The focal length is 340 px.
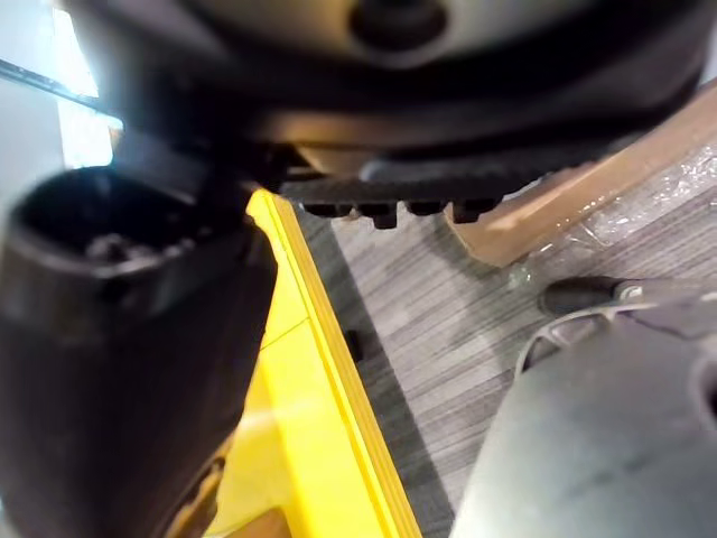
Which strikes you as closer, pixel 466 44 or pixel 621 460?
pixel 466 44

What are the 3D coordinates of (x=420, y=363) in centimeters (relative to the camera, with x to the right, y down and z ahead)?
(11.3, 18.0, 70.1)

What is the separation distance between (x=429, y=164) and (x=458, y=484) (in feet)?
2.423

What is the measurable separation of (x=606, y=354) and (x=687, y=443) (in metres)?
0.045

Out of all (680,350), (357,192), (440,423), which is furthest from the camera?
(440,423)

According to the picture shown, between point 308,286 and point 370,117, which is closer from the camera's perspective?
point 370,117

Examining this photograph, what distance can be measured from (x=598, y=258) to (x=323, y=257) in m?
0.565

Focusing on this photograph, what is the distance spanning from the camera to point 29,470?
0.039m

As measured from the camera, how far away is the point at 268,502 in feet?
1.833

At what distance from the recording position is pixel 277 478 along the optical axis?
1.958 feet

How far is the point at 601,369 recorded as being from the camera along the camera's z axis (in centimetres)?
12.3

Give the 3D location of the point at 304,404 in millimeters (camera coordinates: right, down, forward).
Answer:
(-105, 217, 578)

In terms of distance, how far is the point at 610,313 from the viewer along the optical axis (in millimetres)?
156

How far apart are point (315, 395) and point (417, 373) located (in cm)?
23.3

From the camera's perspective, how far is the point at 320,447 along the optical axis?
0.559 m

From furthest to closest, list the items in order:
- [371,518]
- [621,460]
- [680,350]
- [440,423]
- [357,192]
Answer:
[440,423] > [371,518] > [680,350] > [621,460] > [357,192]

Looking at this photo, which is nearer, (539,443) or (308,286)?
(539,443)

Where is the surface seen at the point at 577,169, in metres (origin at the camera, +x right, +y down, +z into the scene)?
(0.248, -0.125, 0.400)

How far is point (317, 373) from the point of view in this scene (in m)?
0.568

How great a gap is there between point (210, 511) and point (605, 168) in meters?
0.496

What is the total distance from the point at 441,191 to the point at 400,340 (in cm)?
67.7

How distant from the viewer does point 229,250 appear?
0.165 feet

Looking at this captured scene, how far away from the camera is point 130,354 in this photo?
0.040 m
